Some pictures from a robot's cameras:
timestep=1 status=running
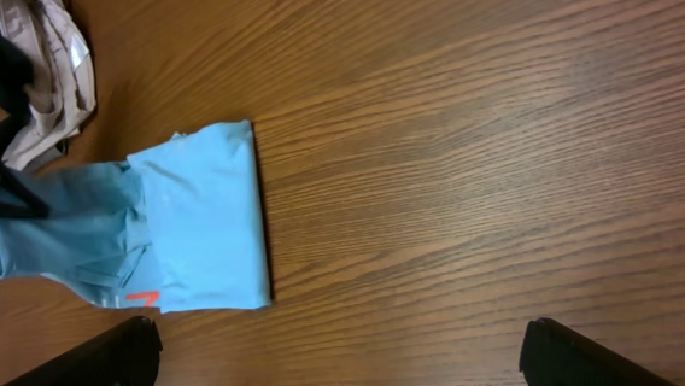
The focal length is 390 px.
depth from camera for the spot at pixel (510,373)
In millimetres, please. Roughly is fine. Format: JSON {"estimate_mm": 298}
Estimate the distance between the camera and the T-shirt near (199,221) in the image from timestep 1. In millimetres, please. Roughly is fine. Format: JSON {"estimate_mm": 427}
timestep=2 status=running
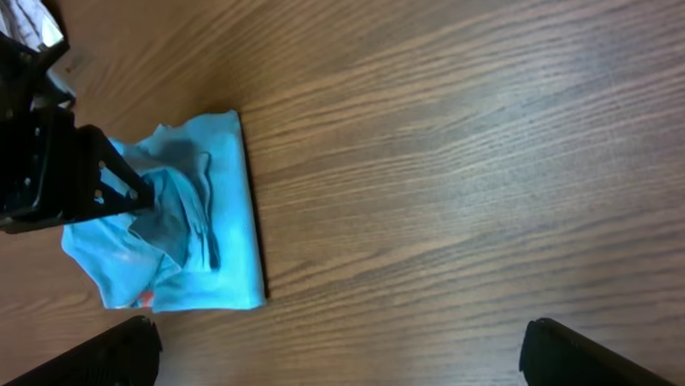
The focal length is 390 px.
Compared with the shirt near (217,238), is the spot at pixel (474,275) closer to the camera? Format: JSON {"estimate": true}
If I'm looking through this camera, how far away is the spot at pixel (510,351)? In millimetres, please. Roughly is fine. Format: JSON {"estimate_mm": 289}
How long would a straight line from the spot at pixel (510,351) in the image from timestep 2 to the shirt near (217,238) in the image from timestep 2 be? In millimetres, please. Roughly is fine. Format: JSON {"estimate_mm": 277}
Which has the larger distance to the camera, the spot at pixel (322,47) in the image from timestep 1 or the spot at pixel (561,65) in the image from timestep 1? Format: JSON {"estimate": "spot at pixel (322,47) in the image from timestep 1"}
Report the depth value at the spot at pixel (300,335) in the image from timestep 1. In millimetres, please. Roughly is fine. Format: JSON {"estimate_mm": 386}
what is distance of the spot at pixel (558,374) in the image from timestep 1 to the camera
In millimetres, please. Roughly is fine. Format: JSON {"estimate_mm": 81}
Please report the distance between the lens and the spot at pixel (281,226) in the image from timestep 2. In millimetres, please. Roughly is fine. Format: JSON {"estimate_mm": 381}
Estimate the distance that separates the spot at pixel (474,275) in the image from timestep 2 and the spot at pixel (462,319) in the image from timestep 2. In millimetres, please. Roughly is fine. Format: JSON {"estimate_mm": 36}
